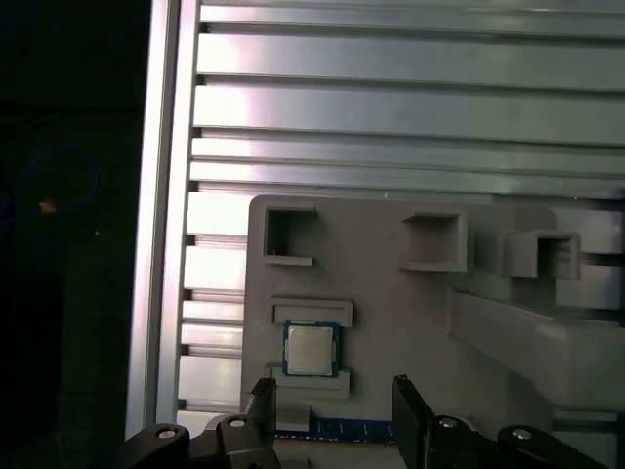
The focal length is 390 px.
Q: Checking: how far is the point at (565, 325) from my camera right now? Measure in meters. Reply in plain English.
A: About 0.137 m from the camera.
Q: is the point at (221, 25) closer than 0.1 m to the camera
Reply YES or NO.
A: NO
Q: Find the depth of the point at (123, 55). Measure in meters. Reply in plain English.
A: 1.164 m, roughly.
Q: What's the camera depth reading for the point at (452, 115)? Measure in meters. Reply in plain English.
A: It's 0.281 m away.
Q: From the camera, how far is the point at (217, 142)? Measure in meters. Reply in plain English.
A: Approximately 0.285 m.
